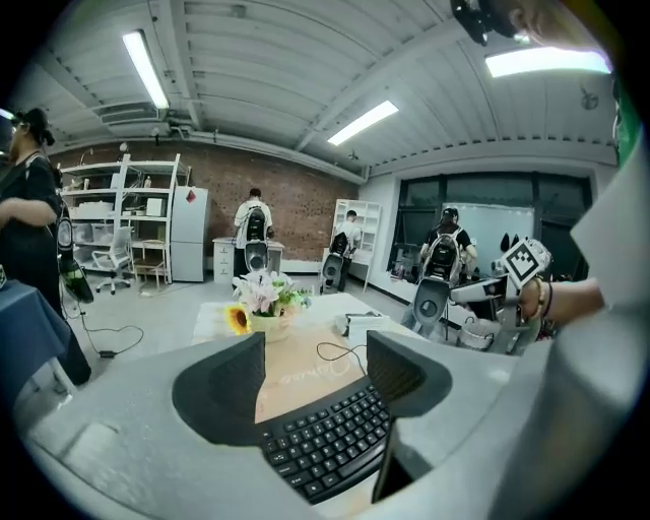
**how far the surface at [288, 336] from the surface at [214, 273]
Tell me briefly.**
My estimate is 2.49 m.

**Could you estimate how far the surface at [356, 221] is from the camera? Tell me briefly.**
It's roughly 3.33 m from the lens.

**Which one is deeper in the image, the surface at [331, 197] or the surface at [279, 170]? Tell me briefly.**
the surface at [331, 197]

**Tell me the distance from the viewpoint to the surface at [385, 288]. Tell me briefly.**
Around 3.15 m.

